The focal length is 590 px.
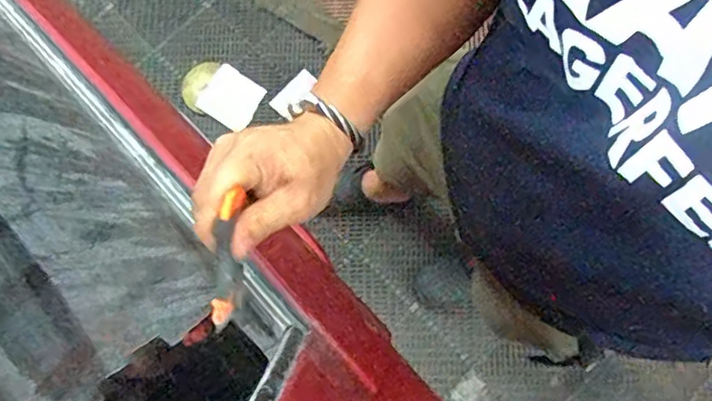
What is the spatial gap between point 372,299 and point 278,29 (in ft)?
2.70

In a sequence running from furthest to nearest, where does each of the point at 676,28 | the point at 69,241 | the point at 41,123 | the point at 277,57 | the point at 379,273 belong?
1. the point at 277,57
2. the point at 379,273
3. the point at 41,123
4. the point at 69,241
5. the point at 676,28

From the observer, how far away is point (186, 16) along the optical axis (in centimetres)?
173.6

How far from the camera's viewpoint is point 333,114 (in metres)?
0.45

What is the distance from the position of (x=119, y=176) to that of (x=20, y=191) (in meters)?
0.13

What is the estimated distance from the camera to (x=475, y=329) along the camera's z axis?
147.5 centimetres

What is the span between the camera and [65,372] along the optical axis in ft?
0.85

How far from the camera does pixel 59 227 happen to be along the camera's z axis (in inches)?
13.49

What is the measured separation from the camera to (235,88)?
1681mm

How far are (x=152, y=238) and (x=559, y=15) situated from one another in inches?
11.89

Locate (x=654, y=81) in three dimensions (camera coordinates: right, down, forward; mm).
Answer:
(138, -55, 275)

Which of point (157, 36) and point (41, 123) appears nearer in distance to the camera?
point (41, 123)

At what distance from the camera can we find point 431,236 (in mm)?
1553

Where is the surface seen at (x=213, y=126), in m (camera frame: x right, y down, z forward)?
(-0.398, -0.208, 1.663)

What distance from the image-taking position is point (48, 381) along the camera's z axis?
249 mm

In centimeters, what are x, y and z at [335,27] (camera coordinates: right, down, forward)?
(-6.1, -51.1, 175.7)

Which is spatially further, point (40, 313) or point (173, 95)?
point (173, 95)

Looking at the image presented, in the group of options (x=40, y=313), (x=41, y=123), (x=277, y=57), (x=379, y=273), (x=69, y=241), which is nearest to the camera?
(x=40, y=313)

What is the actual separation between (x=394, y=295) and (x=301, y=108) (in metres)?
1.11

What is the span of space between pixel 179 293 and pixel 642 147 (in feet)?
0.95

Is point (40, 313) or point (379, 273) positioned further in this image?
point (379, 273)

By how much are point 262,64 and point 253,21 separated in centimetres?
13.9

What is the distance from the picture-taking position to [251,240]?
1.307ft
